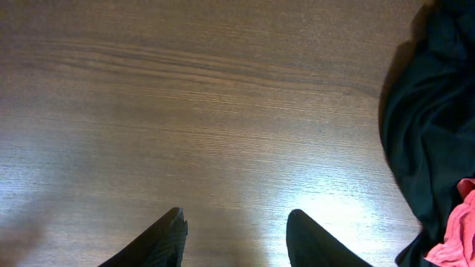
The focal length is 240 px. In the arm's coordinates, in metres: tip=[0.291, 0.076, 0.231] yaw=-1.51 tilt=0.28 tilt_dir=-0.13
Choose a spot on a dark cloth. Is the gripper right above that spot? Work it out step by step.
Dark cloth: pixel (427, 130)
Spot straight below the gripper: (226, 131)
Offset right in the picture ≈ 0.280 m
Offset up in the picture ≈ 0.004 m
Picture right, in the arm's axes = (cos(yaw), sin(yaw)) = (cos(-1.51), sin(-1.51)) = (0.061, -0.998)
Picture up, in the arm's axes = (-sin(yaw), cos(yaw)) = (0.998, 0.061)
Move = offset right × picture right + offset up × picture up = 0.280 × (0.061, -0.998) + 0.004 × (0.998, 0.061) = (0.021, -0.279) m
Target = tip + move = (0.291, 0.076) + (0.021, -0.279) = (0.312, -0.203) m
Length of the move = √(0.021² + (-0.279)²) = 0.280 m
Lined up (within 0.02 m)? 0.280 ≥ 0.02, so no
